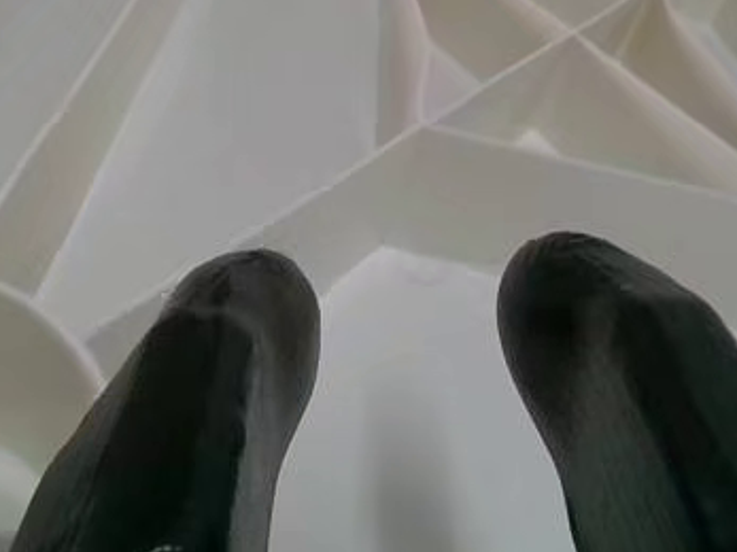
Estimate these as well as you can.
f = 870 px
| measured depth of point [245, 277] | 0.086 metres |
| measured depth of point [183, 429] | 0.065 metres |
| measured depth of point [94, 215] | 0.162 metres |
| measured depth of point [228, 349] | 0.070 metres |
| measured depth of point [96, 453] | 0.065 metres |
